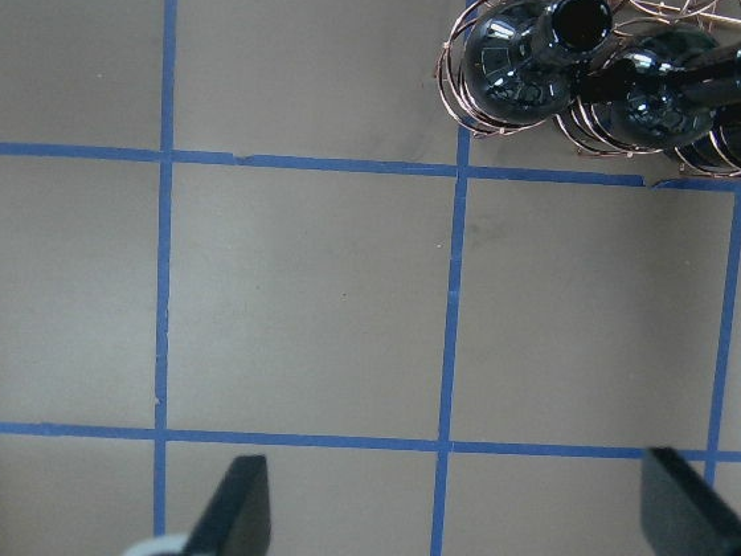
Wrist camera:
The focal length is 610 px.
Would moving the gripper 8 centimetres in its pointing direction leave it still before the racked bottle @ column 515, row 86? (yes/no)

Yes

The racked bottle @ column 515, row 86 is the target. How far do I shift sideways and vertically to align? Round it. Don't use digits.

Right: five centimetres, then up: twelve centimetres

